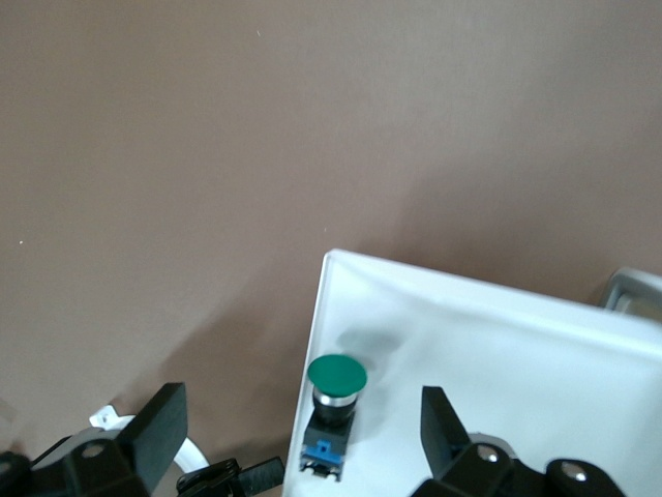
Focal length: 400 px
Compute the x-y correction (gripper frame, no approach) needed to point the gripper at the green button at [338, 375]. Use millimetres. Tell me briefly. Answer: Go 15 millimetres to the right and 33 millimetres down.
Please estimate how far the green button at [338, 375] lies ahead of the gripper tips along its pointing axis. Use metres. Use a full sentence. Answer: The forward offset of the green button at [338, 375] from the gripper's fingertips along the gripper's pointing direction is 0.094 metres.
